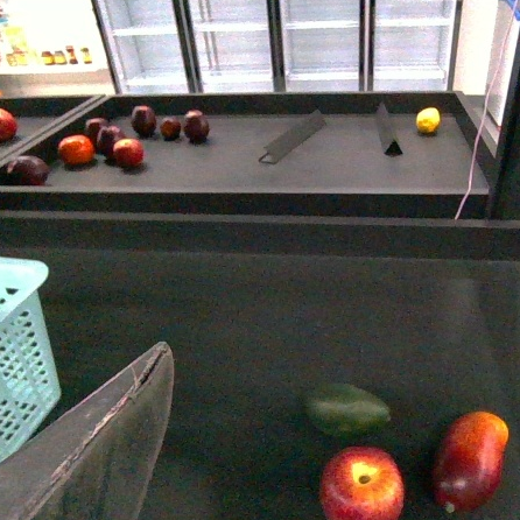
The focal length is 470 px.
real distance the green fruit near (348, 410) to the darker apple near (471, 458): 0.137 meters
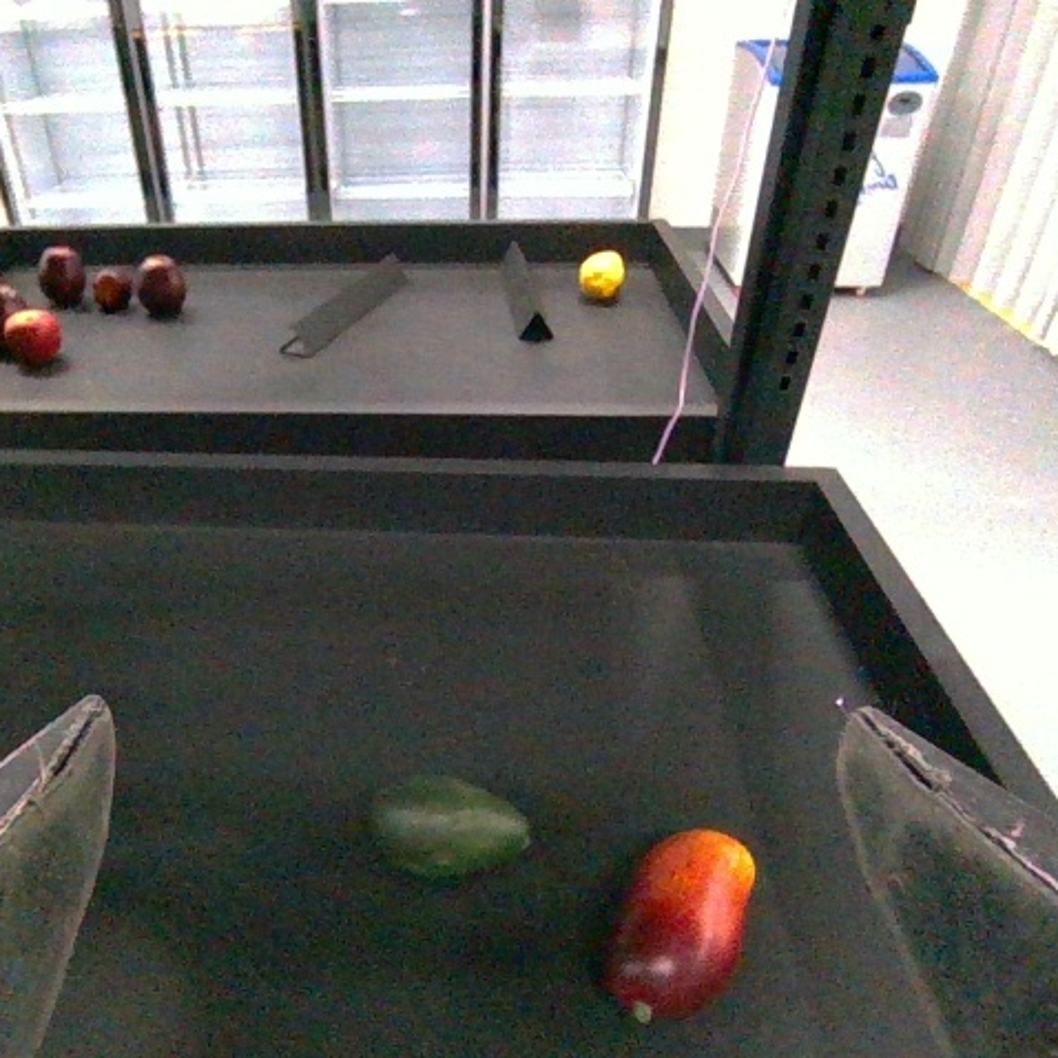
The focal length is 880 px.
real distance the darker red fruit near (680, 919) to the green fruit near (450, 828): 0.134 meters
